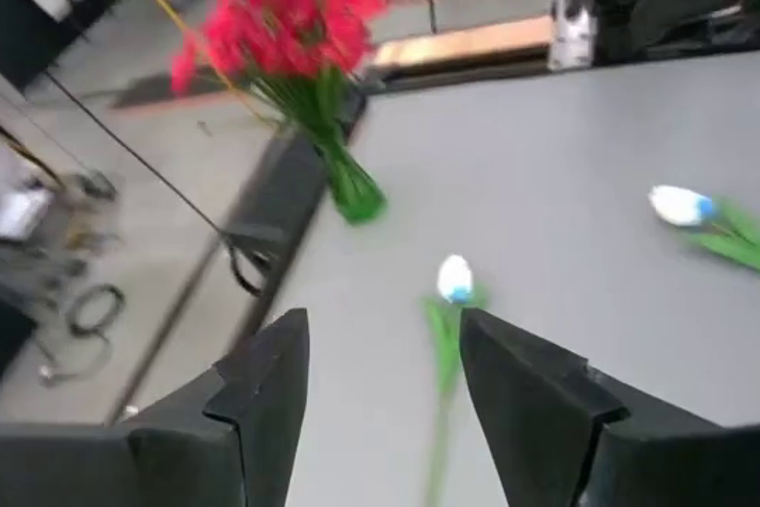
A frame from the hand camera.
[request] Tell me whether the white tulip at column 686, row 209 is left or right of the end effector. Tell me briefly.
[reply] Right, judging by the image.
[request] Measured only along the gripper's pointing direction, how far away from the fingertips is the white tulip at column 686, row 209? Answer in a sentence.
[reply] It's 31.1 cm.
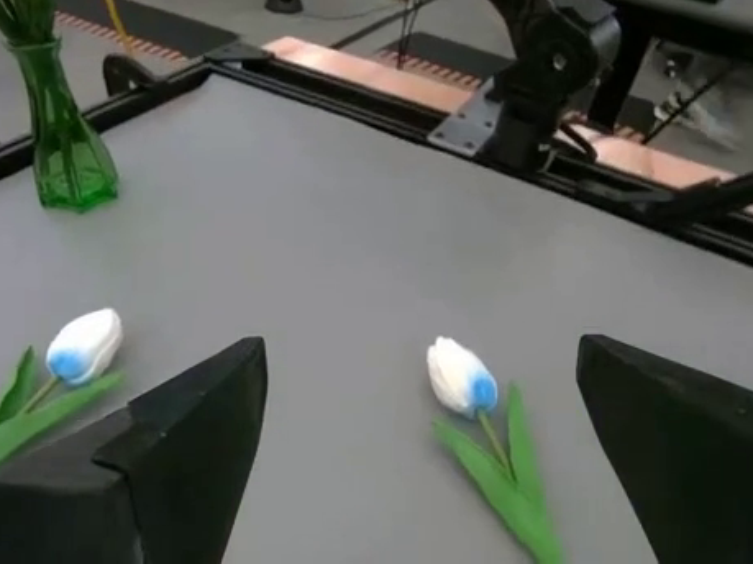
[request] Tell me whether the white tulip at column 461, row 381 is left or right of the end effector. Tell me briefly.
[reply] Right, judging by the image.
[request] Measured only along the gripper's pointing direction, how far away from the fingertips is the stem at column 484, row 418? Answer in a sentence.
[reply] It's 15.8 cm.
